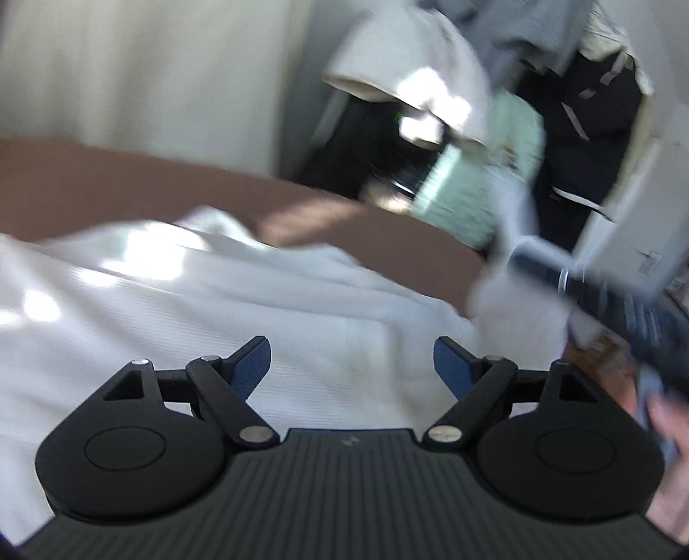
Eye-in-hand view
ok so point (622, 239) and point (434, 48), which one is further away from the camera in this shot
point (622, 239)
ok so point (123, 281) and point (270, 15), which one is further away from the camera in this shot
point (270, 15)
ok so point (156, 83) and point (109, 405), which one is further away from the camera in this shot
point (156, 83)
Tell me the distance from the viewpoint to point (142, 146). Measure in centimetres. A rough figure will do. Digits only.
57
